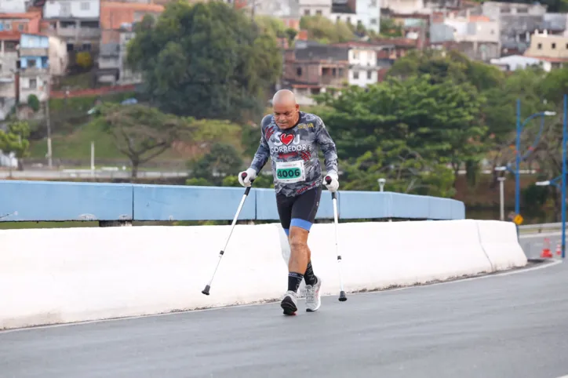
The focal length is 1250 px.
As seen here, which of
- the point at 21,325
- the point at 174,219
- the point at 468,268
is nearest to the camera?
the point at 21,325

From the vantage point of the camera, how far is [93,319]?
33.4 feet

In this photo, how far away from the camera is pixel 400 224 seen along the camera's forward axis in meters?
15.7

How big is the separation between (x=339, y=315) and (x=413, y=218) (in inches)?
522

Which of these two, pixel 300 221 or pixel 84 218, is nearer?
pixel 300 221

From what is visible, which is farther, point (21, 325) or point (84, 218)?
point (84, 218)

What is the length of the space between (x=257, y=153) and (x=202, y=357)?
4.14m

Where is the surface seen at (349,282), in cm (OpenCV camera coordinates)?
(73, 105, 1398)

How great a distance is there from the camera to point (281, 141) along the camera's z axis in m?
10.8

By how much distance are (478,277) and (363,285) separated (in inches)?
154

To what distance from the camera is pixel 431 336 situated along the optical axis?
27.7 feet

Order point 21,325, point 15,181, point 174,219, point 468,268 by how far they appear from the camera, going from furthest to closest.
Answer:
point 468,268, point 174,219, point 15,181, point 21,325

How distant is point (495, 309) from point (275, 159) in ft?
7.51

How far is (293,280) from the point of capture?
10.6 m

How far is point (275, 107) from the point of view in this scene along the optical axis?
10.6m

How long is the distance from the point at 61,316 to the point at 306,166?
247 centimetres

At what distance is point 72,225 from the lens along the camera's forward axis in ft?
143

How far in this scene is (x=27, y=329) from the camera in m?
9.45

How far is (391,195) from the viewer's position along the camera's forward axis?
21.2 meters

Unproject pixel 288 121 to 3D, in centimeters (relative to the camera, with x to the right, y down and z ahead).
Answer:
(4, -58, 1072)

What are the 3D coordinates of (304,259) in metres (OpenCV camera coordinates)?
(0.17, 0.61, 10.77)

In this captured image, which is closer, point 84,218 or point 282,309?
point 282,309

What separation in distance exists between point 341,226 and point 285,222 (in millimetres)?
2871
